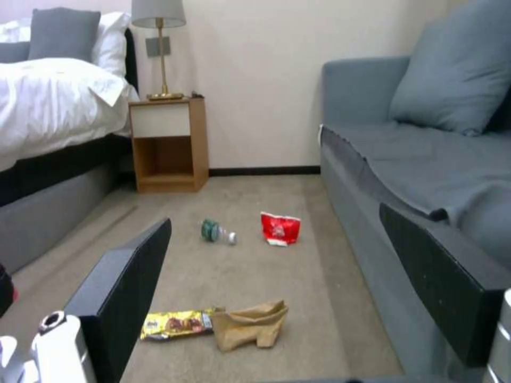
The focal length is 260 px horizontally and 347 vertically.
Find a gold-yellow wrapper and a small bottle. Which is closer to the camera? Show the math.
Gold-yellow wrapper: pixel (175, 324), depth ≈ 67.6 cm
Small bottle: pixel (217, 233), depth ≈ 108.3 cm
Comparison: 67.6 < 108.3
Answer: gold-yellow wrapper
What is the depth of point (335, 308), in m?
0.725
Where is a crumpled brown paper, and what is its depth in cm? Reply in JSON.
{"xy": [249, 327], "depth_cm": 63.2}
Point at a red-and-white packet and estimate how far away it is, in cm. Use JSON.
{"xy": [280, 228], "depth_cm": 105.2}
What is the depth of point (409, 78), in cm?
138.8
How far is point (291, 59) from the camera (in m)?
1.769
